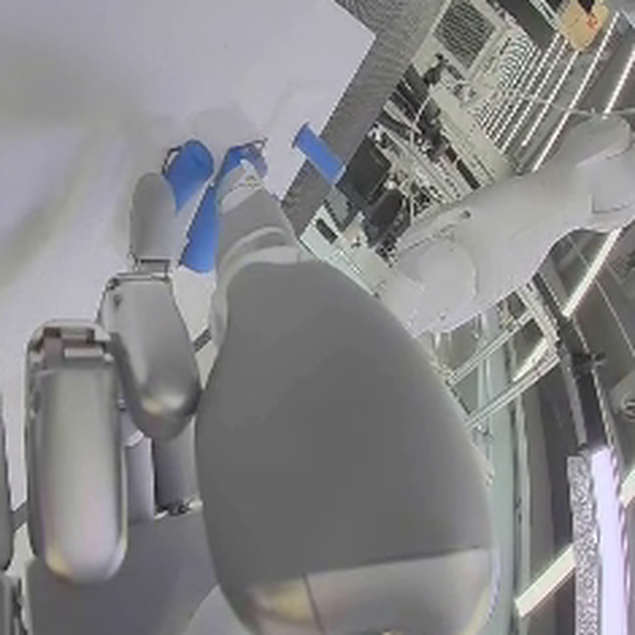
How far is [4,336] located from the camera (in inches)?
4.20

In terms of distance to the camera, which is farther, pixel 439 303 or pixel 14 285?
pixel 439 303

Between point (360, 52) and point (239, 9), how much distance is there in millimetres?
222

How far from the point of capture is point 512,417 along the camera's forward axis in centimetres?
291.0

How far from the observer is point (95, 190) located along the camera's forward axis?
112mm

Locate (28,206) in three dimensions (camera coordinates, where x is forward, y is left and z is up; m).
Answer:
(0.085, 0.087, 0.028)

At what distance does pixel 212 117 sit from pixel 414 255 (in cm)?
30.9

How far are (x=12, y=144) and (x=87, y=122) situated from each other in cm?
2.7

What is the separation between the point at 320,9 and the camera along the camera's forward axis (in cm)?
18.4

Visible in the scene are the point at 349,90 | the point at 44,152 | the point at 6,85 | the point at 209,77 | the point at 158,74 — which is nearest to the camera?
the point at 6,85

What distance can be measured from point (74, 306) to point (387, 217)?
1934 millimetres

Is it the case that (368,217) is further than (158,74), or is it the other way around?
(368,217)

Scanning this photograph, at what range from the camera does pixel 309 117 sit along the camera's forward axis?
284 millimetres

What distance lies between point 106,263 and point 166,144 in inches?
2.13

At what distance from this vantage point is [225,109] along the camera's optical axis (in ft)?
0.53

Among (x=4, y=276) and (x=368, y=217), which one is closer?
(x=4, y=276)

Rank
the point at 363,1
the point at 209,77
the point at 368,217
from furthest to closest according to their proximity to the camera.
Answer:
1. the point at 368,217
2. the point at 363,1
3. the point at 209,77

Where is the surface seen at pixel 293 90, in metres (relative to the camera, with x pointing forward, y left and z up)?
(0.223, 0.011, 0.119)

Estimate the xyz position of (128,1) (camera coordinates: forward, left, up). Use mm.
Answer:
(76, 48, 71)

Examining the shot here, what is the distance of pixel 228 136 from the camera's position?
0.18 m

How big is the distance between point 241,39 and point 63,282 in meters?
0.12

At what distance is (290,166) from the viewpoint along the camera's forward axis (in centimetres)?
32.2

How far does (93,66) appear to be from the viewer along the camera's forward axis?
0.08m
